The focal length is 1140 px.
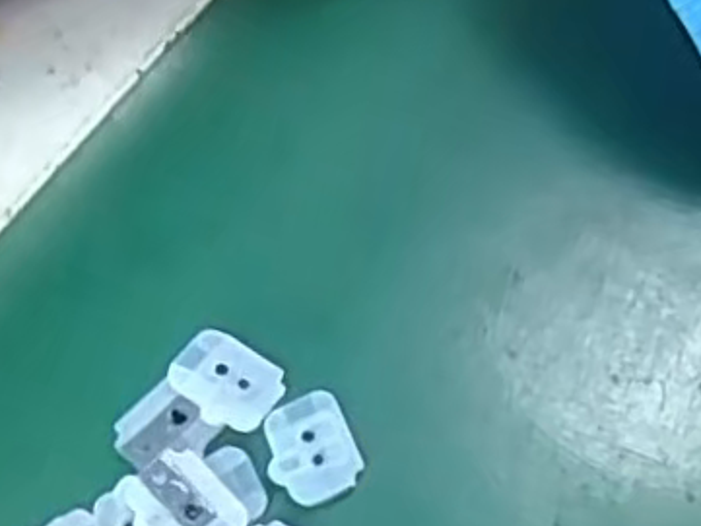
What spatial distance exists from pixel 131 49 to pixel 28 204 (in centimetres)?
4.3

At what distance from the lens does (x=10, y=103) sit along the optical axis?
10.56 inches

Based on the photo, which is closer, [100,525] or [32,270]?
[100,525]

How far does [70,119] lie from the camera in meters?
0.266

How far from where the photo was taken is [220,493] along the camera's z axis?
0.221 m

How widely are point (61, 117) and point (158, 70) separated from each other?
0.024 metres

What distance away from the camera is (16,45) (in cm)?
27.4

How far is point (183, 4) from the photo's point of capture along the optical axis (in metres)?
0.275

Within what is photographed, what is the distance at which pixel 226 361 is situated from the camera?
23.7 centimetres

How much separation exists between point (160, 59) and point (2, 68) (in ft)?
0.114

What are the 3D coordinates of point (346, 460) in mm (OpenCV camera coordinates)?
(-1, 40, 227)

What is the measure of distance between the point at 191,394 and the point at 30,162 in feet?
0.220

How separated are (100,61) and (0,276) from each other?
0.054m

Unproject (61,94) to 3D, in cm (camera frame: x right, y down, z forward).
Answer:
(-6.4, -3.7, 26.9)

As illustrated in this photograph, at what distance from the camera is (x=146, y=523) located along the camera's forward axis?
8.65 inches

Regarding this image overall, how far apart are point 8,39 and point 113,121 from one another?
0.105ft

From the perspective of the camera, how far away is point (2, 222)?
25.8 centimetres

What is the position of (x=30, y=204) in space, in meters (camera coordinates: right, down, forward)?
(-0.068, -0.012, 0.258)

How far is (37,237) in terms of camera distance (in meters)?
0.257
